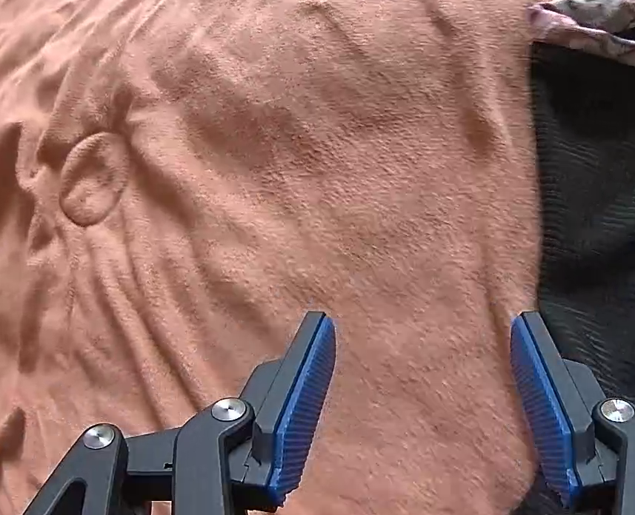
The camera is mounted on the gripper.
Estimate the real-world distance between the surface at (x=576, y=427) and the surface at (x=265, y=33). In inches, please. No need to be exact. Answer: 8 inches
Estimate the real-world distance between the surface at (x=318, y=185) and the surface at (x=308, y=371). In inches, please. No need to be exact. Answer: 4 inches
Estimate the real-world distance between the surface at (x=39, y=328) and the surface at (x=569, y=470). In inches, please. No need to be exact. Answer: 9 inches
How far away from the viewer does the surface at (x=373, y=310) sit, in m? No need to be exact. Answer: 0.16 meters
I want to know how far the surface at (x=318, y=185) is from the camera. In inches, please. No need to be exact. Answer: 7 inches
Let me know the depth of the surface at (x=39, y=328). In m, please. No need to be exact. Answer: 0.21 meters
